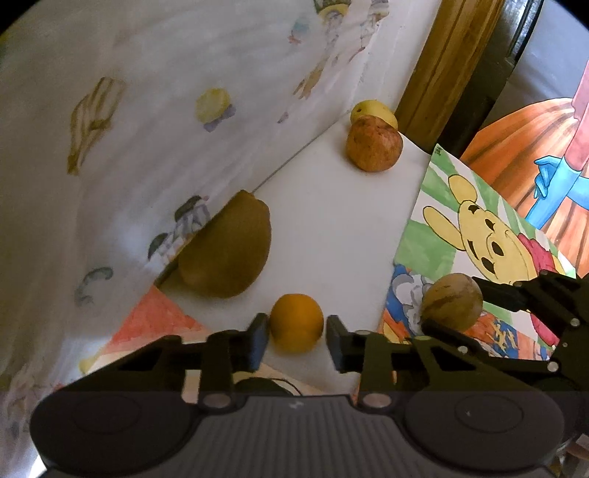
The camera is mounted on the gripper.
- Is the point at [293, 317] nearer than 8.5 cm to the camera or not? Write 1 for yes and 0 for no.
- 0
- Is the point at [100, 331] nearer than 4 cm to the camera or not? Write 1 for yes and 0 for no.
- 0
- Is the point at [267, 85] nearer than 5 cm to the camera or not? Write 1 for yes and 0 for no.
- 0
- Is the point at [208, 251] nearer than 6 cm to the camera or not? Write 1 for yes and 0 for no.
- 0
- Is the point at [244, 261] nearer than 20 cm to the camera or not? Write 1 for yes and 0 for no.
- 1
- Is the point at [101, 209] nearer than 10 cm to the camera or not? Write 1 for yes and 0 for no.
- 1
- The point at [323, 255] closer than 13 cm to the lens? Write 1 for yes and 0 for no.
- 0
